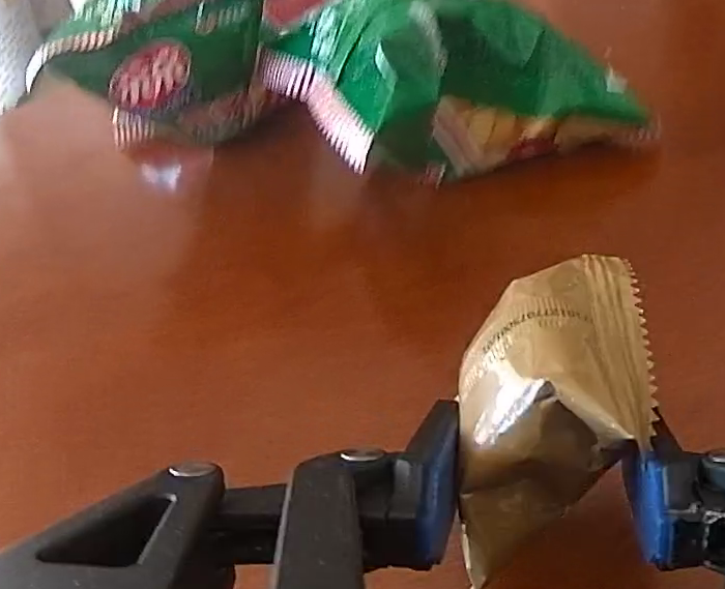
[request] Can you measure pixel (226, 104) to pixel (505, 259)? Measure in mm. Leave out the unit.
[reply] 145
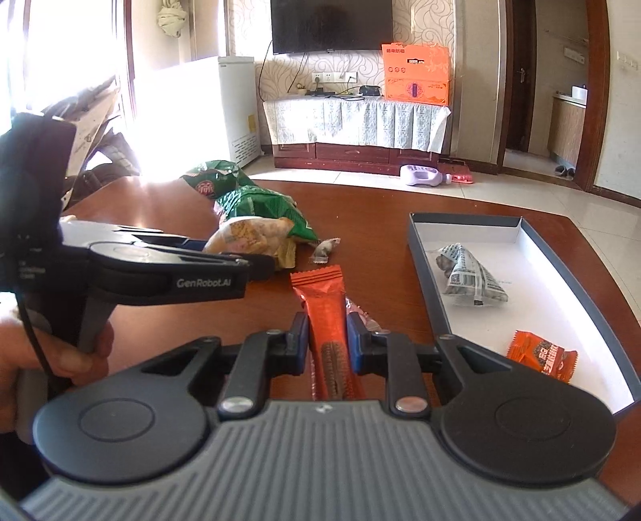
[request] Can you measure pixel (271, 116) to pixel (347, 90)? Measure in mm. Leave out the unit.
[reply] 633
